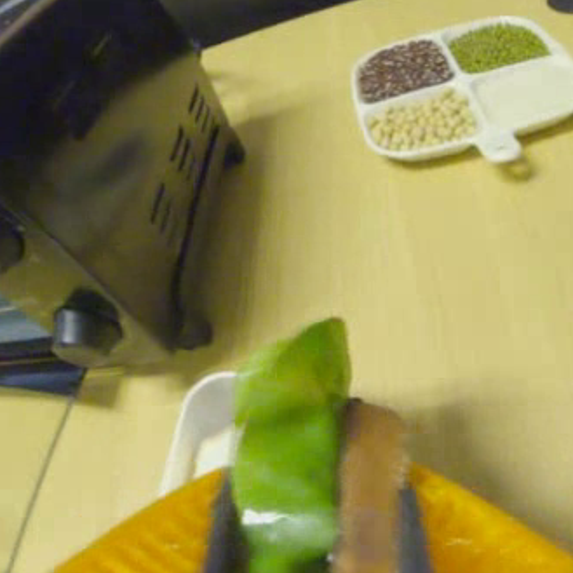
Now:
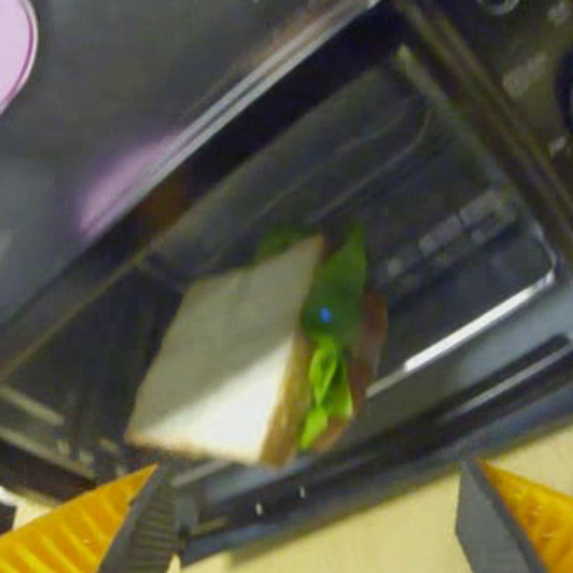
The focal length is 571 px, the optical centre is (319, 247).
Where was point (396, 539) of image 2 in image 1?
out of view
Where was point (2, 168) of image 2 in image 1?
out of view
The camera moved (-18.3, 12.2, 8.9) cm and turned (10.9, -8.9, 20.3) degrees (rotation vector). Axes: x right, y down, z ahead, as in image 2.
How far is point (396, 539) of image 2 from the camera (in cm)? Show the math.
Same point in image 1: out of view, so can't triangulate
Depth by eye ≈ 24.6 cm
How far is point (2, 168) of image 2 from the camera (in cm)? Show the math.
Same point in image 1: out of view, so can't triangulate
Depth by eye ≈ 67.2 cm
